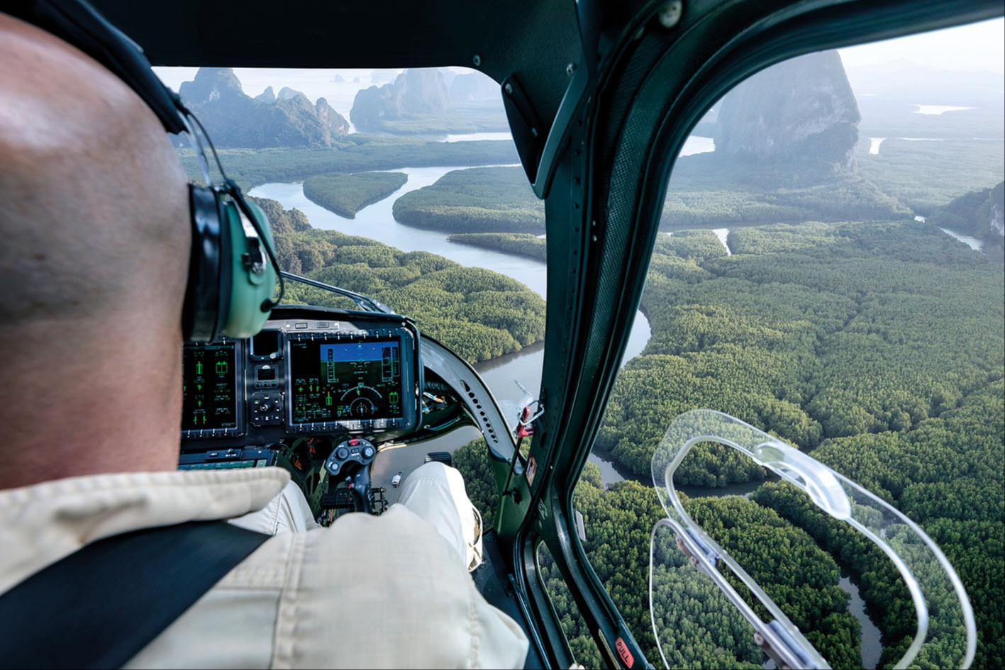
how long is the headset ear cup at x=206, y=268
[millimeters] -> around 102 mm
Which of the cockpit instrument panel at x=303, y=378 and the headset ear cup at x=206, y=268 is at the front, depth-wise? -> the headset ear cup
